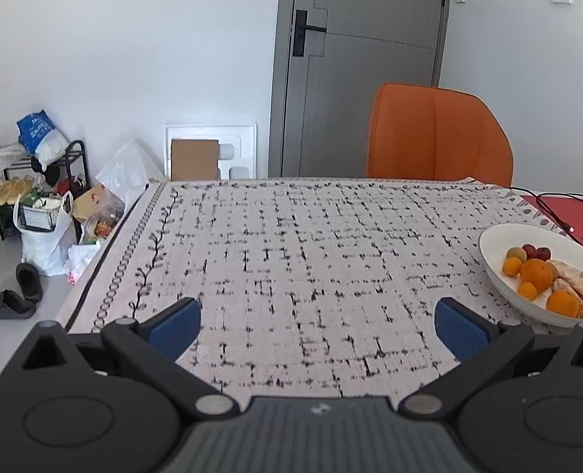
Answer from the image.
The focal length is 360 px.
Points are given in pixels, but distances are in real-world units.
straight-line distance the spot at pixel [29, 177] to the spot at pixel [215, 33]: 4.1 ft.
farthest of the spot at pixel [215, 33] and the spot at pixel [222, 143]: The spot at pixel [222, 143].
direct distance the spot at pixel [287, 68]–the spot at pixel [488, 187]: 4.1 ft.
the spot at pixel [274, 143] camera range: 5.8 ft.
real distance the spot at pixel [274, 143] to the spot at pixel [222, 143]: 0.9 ft.
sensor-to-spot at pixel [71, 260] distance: 4.5 ft.
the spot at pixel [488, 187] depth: 2.1 ft.
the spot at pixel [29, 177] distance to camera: 5.0 ft.
